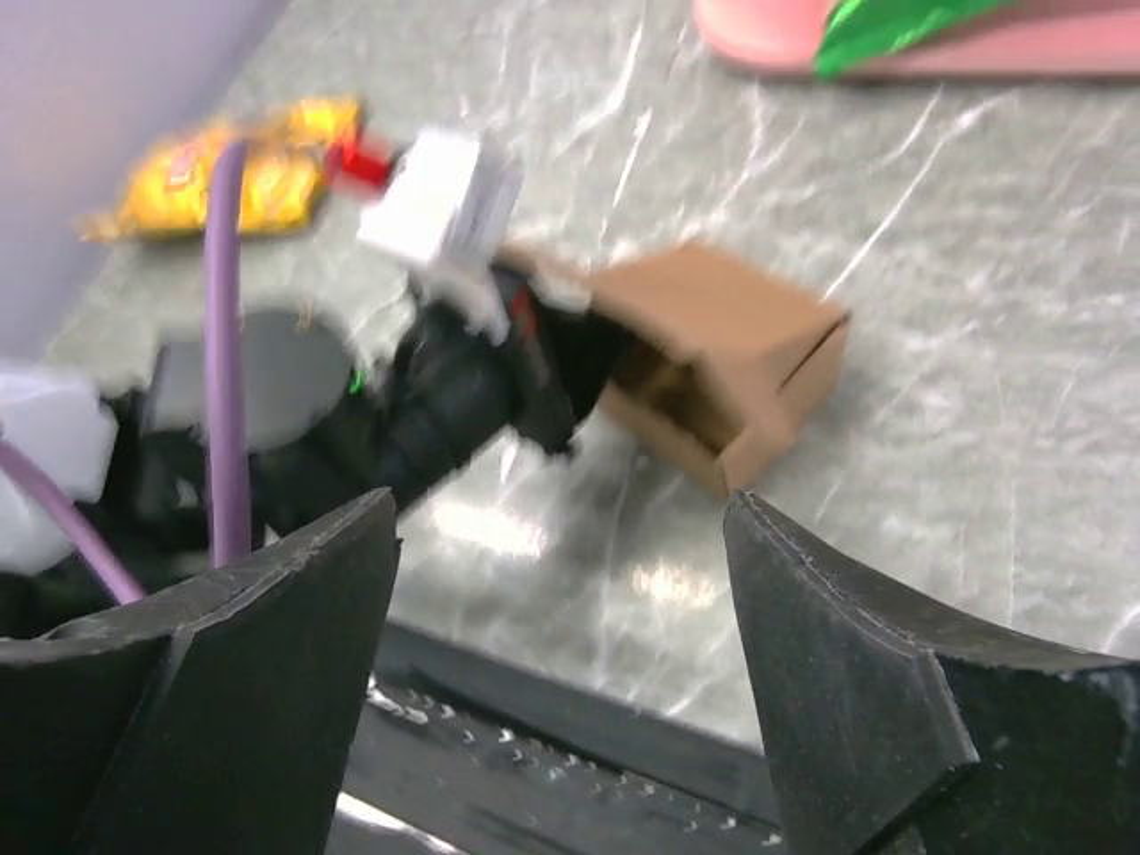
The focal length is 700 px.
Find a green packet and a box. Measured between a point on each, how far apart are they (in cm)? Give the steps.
Green packet: pixel (864, 31), depth ≈ 46.7 cm
Box: pixel (734, 360), depth ≈ 28.2 cm
Gap across the image ≈ 27.1 cm
Depth gap = 46.7 − 28.2 = 18.5 cm
Straight-line distance = √(gap across the image² + depth gap²) = √(27.1² + 18.5²) = 32.8 cm
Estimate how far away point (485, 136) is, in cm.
60.5
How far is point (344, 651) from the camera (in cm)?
11.7
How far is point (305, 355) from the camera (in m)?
0.225
